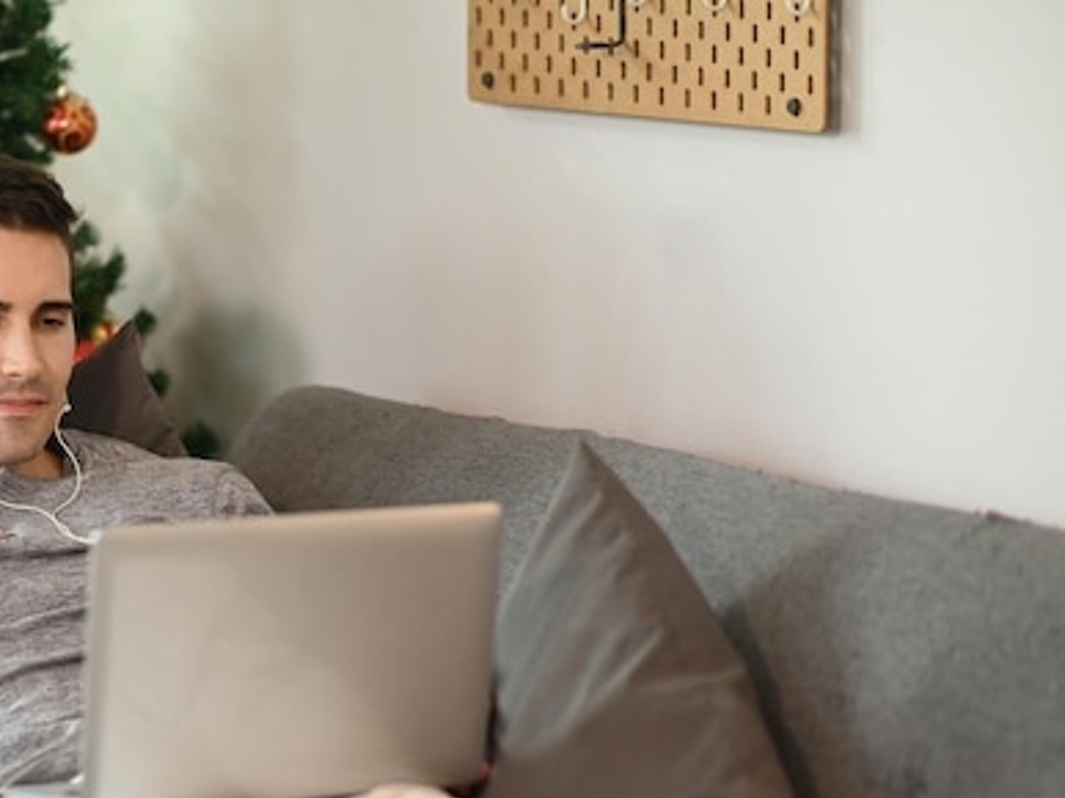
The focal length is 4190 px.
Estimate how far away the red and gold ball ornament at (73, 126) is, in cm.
530.1
